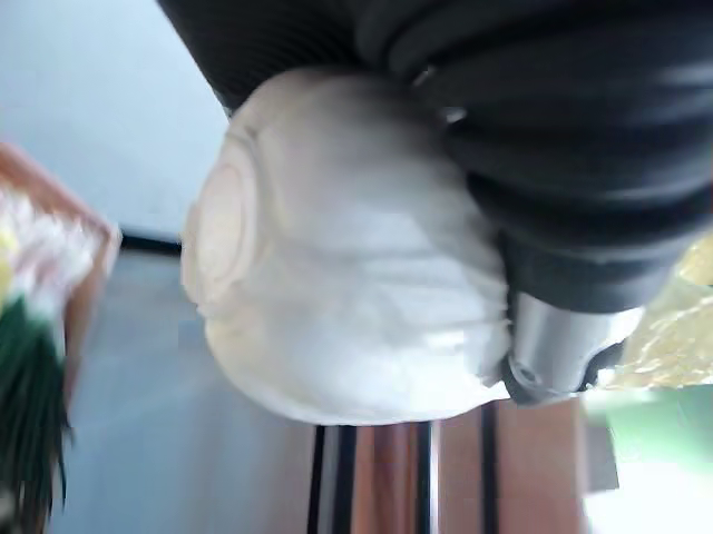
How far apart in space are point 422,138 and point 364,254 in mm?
28

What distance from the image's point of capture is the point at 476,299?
77 millimetres

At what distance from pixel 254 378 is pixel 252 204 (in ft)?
0.137

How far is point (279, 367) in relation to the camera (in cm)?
7.7

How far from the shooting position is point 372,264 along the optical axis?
71 millimetres

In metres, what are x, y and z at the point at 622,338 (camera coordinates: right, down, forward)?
(0.054, 0.013, 0.072)

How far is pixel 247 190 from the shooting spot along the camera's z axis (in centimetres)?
7.8

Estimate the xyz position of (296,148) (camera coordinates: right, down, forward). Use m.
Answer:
(-0.015, -0.028, 0.073)

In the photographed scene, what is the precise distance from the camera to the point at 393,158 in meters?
0.070

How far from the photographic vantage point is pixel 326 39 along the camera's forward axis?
0.225 ft

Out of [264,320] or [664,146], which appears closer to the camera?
[664,146]

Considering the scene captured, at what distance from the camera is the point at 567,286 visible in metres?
0.064

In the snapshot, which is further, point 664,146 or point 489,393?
point 489,393

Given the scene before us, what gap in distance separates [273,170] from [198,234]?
3.0 cm

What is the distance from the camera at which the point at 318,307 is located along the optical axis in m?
0.074

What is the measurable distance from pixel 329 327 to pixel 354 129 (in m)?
0.043

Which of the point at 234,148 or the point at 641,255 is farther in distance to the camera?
the point at 234,148

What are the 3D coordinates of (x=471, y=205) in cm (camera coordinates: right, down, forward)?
(2.3, -1.5, 7.2)

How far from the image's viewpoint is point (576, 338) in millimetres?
72

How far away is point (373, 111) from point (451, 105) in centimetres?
1.8

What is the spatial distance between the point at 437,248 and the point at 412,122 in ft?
0.090
